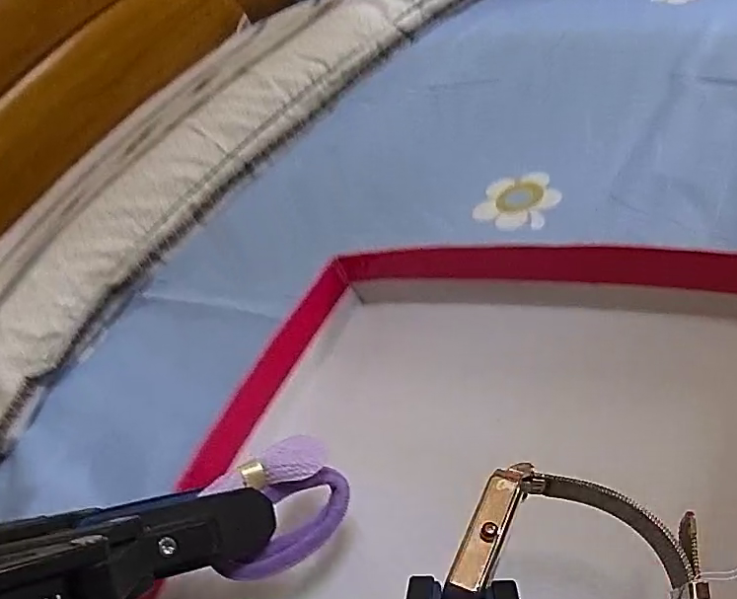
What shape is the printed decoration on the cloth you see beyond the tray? A flower
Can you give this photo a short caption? Watch and hair tie in a shallow box
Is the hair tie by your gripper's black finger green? No, it's purple.
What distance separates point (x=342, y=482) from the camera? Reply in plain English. The z-distance from the camera to point (x=342, y=482) is 18.6 centimetres.
